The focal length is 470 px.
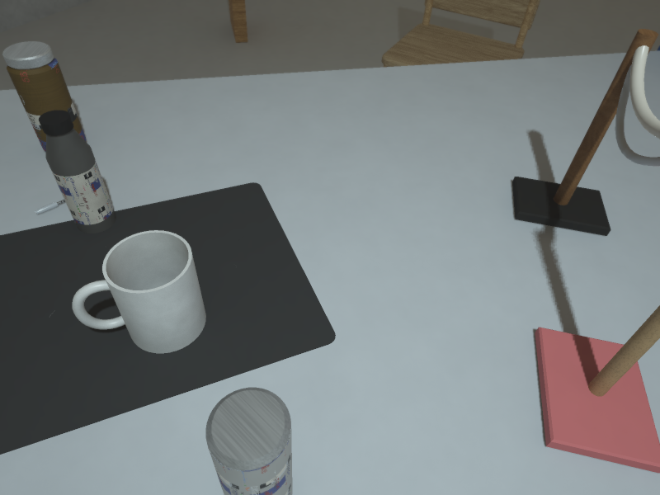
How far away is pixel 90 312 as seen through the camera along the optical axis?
0.504 meters

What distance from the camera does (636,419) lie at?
1.427 feet

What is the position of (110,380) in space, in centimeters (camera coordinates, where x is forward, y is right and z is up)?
(45.1, -21.0, -12.7)

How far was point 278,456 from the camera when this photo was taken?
285mm

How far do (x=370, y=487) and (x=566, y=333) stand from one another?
0.264m

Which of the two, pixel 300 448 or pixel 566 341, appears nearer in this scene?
pixel 300 448

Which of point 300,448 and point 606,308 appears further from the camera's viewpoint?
point 606,308

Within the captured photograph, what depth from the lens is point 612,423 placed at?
0.431m

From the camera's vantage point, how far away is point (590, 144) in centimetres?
58.2

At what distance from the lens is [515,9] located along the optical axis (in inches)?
68.46

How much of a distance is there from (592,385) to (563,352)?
1.68 inches

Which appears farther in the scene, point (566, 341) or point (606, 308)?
point (606, 308)

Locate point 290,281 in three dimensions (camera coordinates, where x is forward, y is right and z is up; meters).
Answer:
(0.548, -0.046, -0.040)

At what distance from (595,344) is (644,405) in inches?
2.75

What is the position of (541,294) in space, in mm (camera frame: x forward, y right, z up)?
(554, 249, -56)

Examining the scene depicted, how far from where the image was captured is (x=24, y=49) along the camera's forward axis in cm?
60.9

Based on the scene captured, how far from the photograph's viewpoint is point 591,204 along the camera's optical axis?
2.150 feet

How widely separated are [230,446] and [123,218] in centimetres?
41.7

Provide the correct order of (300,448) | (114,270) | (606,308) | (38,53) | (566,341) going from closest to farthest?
(300,448) → (114,270) → (566,341) → (606,308) → (38,53)

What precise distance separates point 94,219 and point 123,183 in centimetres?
10.2

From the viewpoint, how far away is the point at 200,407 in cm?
43.7

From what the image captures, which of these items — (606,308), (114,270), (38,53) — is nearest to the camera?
(114,270)

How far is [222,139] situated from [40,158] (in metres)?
0.263
